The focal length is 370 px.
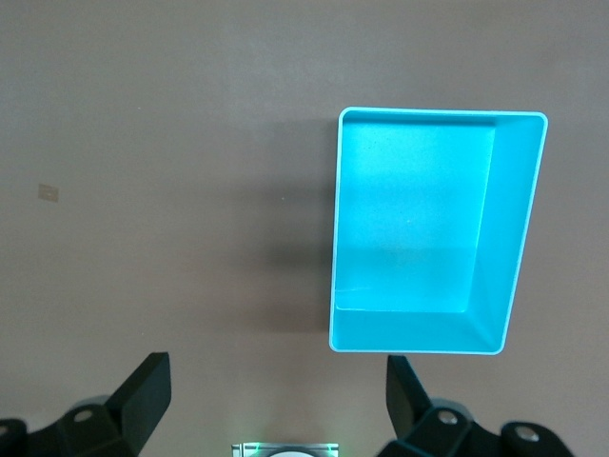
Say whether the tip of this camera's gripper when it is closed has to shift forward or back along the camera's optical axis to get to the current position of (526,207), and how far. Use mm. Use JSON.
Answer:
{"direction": "forward", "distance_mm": 286}

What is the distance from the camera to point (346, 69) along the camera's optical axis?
498mm

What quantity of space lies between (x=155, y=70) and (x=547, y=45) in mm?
530

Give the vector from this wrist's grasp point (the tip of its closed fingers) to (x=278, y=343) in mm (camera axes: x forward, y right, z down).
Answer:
(455, -37, 131)

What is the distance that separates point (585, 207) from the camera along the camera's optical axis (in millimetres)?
549

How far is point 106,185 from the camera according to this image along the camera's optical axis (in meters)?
0.545

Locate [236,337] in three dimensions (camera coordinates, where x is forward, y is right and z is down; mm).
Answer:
(616, -118, 180)

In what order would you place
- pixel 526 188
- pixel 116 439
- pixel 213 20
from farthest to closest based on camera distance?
1. pixel 213 20
2. pixel 526 188
3. pixel 116 439

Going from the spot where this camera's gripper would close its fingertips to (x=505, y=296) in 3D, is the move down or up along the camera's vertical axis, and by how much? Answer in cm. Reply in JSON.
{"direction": "down", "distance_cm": 2.9}

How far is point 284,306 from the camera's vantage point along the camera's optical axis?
59.9cm

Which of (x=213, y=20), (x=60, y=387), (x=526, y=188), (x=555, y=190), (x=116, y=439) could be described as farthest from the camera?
(x=60, y=387)

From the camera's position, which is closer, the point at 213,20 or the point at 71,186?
the point at 213,20

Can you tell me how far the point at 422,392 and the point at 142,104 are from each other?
529 millimetres

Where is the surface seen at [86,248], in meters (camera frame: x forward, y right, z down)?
(0.573, -0.346, 0.028)

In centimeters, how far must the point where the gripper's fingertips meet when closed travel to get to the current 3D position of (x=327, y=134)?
41.0

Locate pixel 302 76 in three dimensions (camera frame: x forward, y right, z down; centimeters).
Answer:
(50.1, -0.6, -20.9)

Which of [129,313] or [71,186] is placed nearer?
[71,186]

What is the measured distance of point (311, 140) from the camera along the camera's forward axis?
1.723 ft

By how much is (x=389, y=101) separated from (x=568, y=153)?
0.272 meters

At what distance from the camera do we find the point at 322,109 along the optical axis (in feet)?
1.683

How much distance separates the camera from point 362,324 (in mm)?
566

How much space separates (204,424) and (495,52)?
2.495 ft

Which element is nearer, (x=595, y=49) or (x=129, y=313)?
(x=595, y=49)

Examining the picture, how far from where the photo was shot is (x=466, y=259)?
574 mm

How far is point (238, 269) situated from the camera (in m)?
0.582

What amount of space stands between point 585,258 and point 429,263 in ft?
0.803

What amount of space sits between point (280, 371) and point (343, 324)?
159mm
